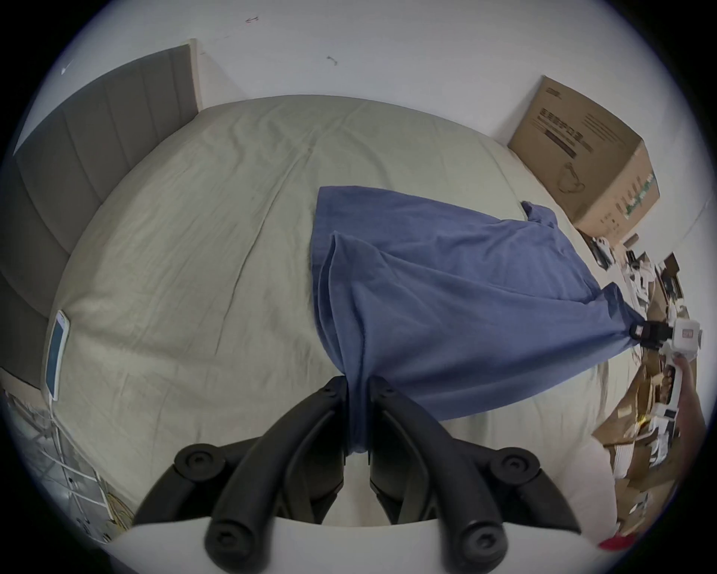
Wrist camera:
When you look at this picture and think about how far things are from the camera, which would you say is nearer, the spot at <447, 334> or the spot at <251, 269>?
spot at <447, 334>
How do the spot at <284, 140> and the spot at <432, 252> compare, which is closer to the camera?
spot at <432, 252>
hey which is further back, the spot at <385, 220> or the spot at <401, 172>
spot at <401, 172>
What's the spatial distance between the spot at <284, 140> and the spot at <251, 269> (centimetres)? Roughly is fine.
33
Let me know the depth of the spot at <334, 199>. Use centimetres. Roughly is fine.
28
Let me check the distance from the spot at <334, 199> to the spot at <385, 220>. Use centimetres. Roughly is fine.
8
Next, the distance between the spot at <432, 252> and the spot at <447, 334>. Use centimetres. Roughly is fine.
10
